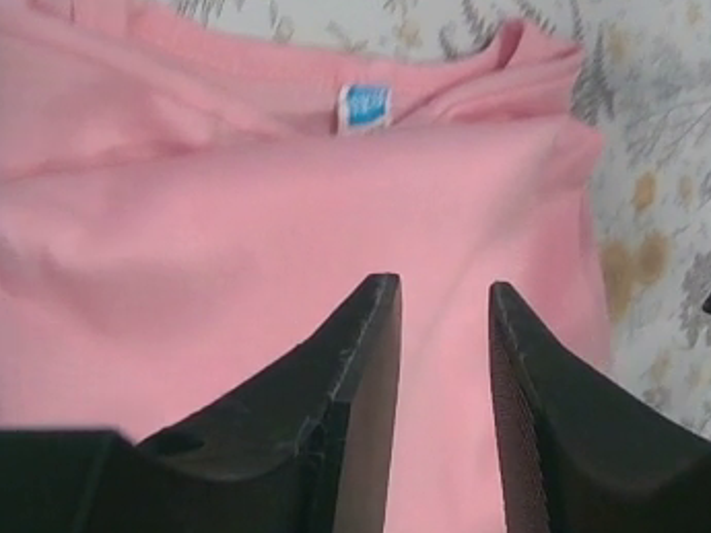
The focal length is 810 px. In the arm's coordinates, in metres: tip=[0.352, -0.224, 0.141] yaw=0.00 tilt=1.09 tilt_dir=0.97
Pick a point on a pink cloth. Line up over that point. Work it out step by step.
Pink cloth: pixel (176, 212)
Where the gripper would land: (166, 248)
Gap right in the image ≈ 0.003 m
Gap up in the image ≈ 0.009 m
Image right, in the arm's axes = (cos(yaw), sin(yaw)) = (cos(0.00), sin(0.00)) = (1.000, 0.000)
Image up, in the arm's axes = (-sin(yaw), cos(yaw)) = (0.000, 1.000)
Move = gap right × image right + gap up × image up = 0.003 × (1.000, 0.000) + 0.009 × (0.000, 1.000) = (0.003, 0.009) m
Goal = tip + move = (0.352, -0.224) + (0.003, 0.009) = (0.355, -0.215) m
Distance to move = √(0.003² + 0.009²) = 0.009 m
Lined up to begin with (within 0.02 m)? 0.009 < 0.02, so yes
